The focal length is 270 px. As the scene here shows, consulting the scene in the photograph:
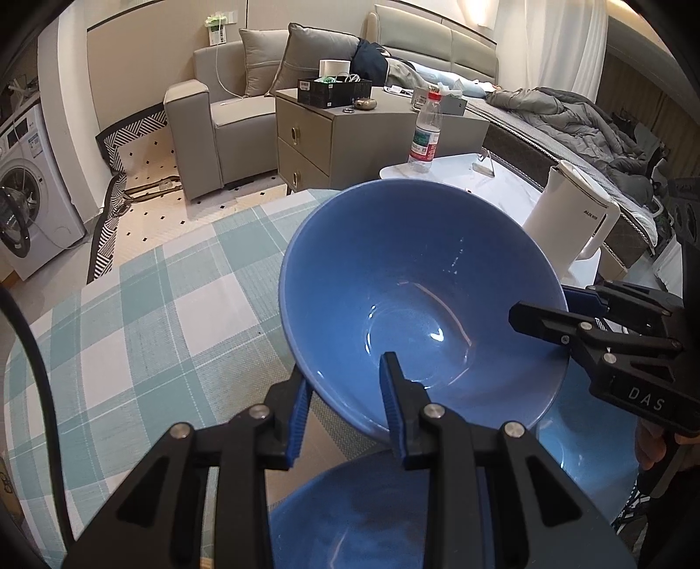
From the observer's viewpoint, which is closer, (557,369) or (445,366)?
(557,369)

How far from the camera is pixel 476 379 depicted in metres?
0.16

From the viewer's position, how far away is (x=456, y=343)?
18.8 centimetres

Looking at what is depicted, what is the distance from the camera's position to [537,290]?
0.490 ft

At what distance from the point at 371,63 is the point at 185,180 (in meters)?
1.10

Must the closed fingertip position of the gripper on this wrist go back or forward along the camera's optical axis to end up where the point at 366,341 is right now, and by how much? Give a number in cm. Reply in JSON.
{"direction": "forward", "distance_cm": 4.8}

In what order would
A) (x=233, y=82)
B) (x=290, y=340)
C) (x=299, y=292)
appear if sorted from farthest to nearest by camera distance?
(x=233, y=82)
(x=299, y=292)
(x=290, y=340)

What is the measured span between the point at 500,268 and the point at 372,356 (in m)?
0.11

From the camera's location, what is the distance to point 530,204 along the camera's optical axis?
0.66 metres

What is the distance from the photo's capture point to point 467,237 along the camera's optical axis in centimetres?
18.1

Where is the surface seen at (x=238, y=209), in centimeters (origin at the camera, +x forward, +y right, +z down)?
(106.6, -47.7, -35.4)

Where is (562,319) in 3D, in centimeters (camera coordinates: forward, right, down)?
(10.9, 11.5, 1.6)

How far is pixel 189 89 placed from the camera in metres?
0.75

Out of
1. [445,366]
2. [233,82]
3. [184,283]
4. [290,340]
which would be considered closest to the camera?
[290,340]

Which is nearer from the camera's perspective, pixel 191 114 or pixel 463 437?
pixel 463 437

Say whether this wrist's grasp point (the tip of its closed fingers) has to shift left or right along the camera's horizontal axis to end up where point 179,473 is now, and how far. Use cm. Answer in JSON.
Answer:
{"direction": "left", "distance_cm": 4.3}

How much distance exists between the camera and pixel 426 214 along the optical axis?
182 millimetres

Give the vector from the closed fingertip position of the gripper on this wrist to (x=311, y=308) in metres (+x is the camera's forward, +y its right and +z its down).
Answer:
(0.007, -0.018, -0.026)

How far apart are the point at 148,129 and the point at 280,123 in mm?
1154

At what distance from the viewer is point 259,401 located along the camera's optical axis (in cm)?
20.1

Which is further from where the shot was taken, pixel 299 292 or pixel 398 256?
pixel 398 256

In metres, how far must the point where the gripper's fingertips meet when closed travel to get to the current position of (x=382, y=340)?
0.06

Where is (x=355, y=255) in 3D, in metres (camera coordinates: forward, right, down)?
(0.176, 0.005, -0.023)

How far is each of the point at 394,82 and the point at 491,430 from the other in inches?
60.91

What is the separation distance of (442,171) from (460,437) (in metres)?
0.77

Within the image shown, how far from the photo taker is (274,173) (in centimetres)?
125.3

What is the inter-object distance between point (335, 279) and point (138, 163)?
6.385 feet
